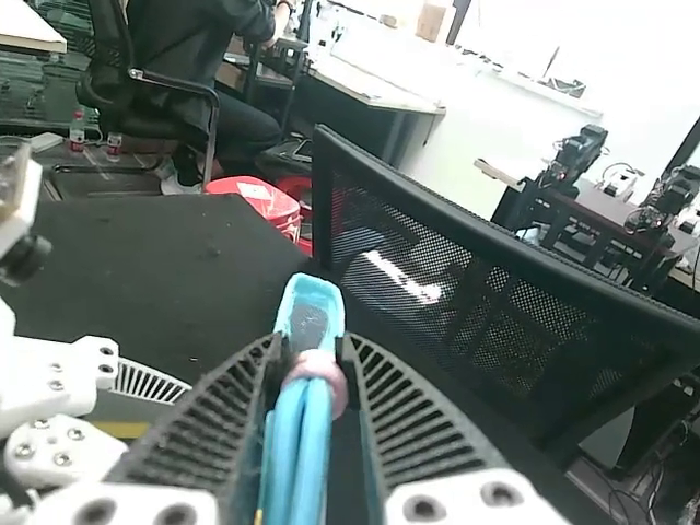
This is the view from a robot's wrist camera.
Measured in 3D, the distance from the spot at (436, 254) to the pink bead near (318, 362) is 41.6 cm.
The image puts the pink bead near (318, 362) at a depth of 12.9 cm.
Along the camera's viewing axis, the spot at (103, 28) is 159.8 cm out.
